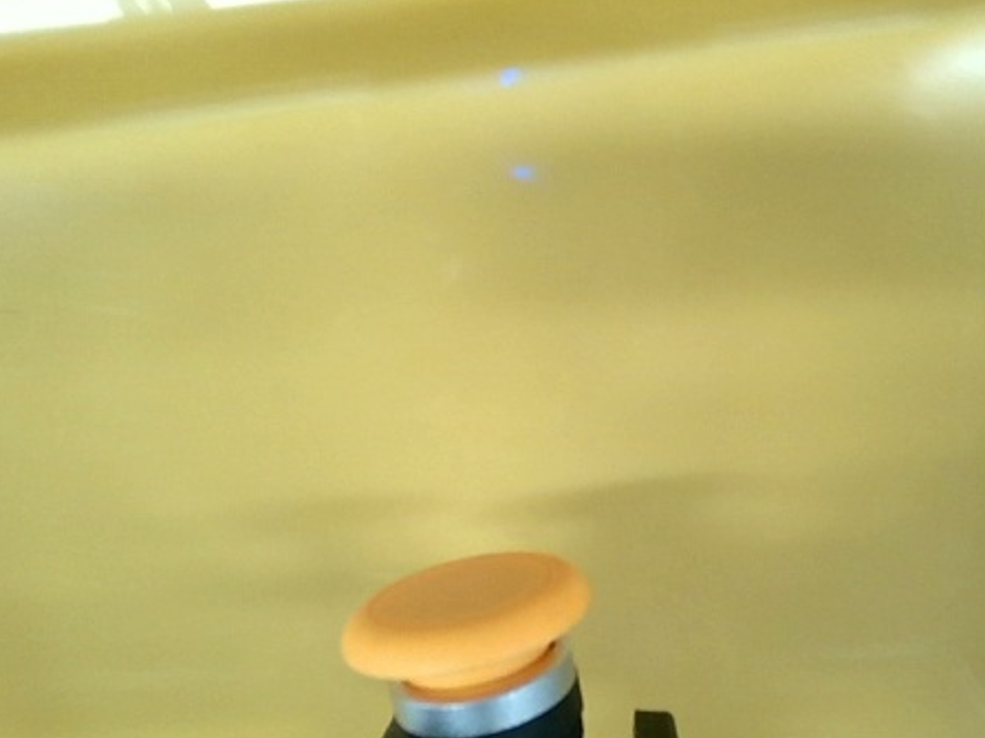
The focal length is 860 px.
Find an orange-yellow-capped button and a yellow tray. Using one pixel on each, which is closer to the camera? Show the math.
Orange-yellow-capped button: at (463, 624), depth ~ 13.9 cm
Yellow tray: at (801, 276), depth ~ 17.8 cm
Compare the depths: 13.9 < 17.8
Closer to the camera: orange-yellow-capped button
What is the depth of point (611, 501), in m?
0.194
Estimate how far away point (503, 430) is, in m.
0.187
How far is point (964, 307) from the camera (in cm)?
18.3
